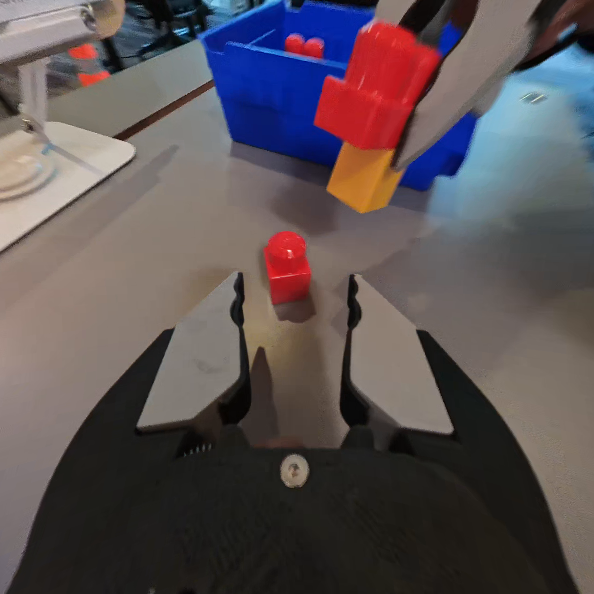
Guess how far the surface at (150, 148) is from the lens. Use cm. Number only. 32.4
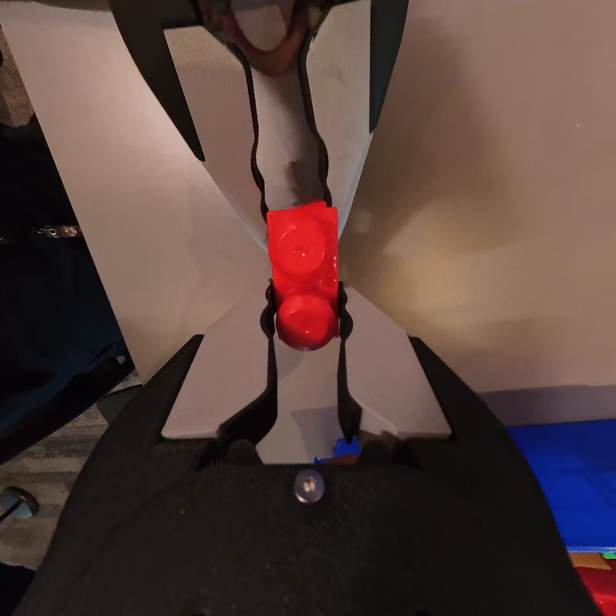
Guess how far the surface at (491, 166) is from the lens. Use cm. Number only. 17.9
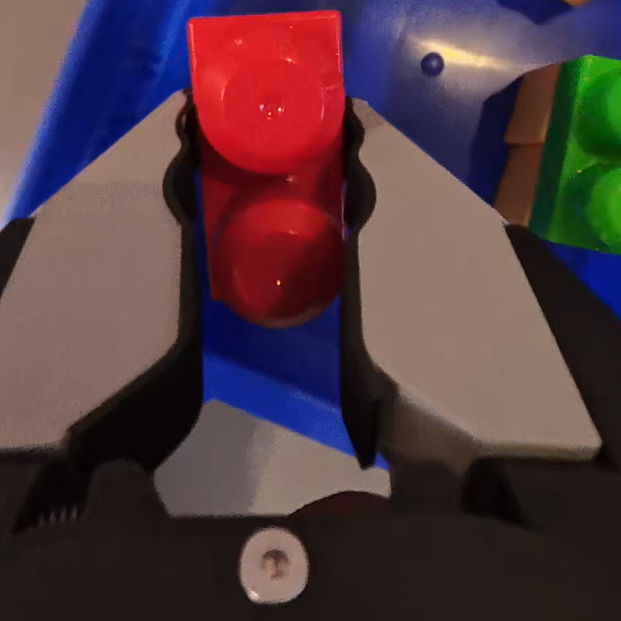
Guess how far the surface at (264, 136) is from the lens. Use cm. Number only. 10.1
